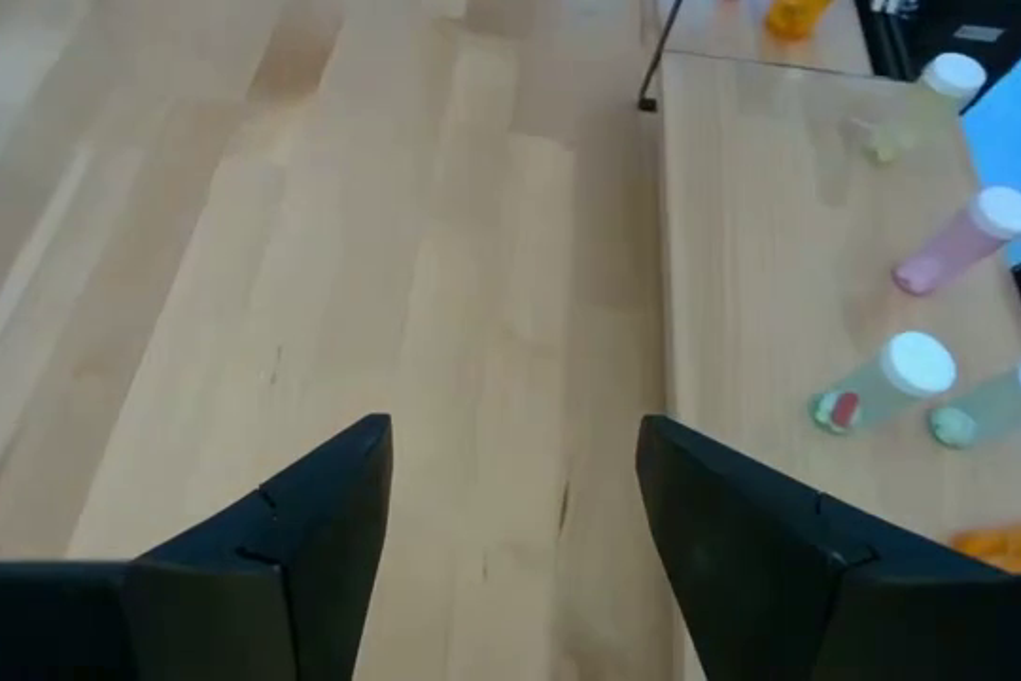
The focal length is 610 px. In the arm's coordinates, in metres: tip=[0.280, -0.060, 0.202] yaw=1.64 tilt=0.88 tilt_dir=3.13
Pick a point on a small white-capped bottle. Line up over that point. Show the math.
Small white-capped bottle: pixel (1008, 405)
Spot straight below the gripper: (436, 606)
Offset right in the image ≈ 0.237 m
Offset up in the image ≈ 0.070 m
Image right, in the arm's axes = (cos(yaw), sin(yaw)) = (cos(1.64), sin(1.64)) = (-0.069, 0.998)
Image up, in the arm's axes = (-sin(yaw), cos(yaw)) = (-0.998, -0.069)
Move = offset right * image right + offset up * image up = 0.237 * (-0.069, 0.998) + 0.070 * (-0.998, -0.069) = (-0.086, 0.232) m
Target = tip + move = (0.280, -0.060) + (-0.086, 0.232) = (0.194, 0.172) m
Length of the move = sqrt((-0.086)^2 + 0.232^2) = 0.247 m
Already lined up (within 0.02 m)? 0.247 >= 0.02, so no
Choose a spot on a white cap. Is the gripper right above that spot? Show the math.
White cap: pixel (916, 358)
Spot straight below the gripper: (436, 606)
Offset right in the image ≈ 0.184 m
Offset up in the image ≈ 0.079 m
Image right, in the arm's axes = (cos(yaw), sin(yaw)) = (cos(1.64), sin(1.64)) = (-0.069, 0.998)
Image up, in the arm's axes = (-sin(yaw), cos(yaw)) = (-0.998, -0.069)
Move = offset right * image right + offset up * image up = 0.184 * (-0.069, 0.998) + 0.079 * (-0.998, -0.069) = (-0.092, 0.178) m
Target = tip + move = (0.280, -0.060) + (-0.092, 0.178) = (0.188, 0.118) m
Length of the move = sqrt((-0.092)^2 + 0.178^2) = 0.200 m
Lined up (within 0.02 m)? 0.200 >= 0.02, so no
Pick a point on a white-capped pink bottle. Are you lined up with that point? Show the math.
White-capped pink bottle: pixel (995, 218)
Spot straight below the gripper: (436, 606)
Offset right in the image ≈ 0.247 m
Offset up in the image ≈ 0.153 m
Image right, in the arm's axes = (cos(yaw), sin(yaw)) = (cos(1.64), sin(1.64)) = (-0.069, 0.998)
Image up, in the arm's axes = (-sin(yaw), cos(yaw)) = (-0.998, -0.069)
Move = offset right * image right + offset up * image up = 0.247 * (-0.069, 0.998) + 0.153 * (-0.998, -0.069) = (-0.170, 0.236) m
Target = tip + move = (0.280, -0.060) + (-0.170, 0.236) = (0.110, 0.176) m
Length of the move = sqrt((-0.170)^2 + 0.236^2) = 0.291 m
Lined up (within 0.02 m)? 0.291 >= 0.02, so no
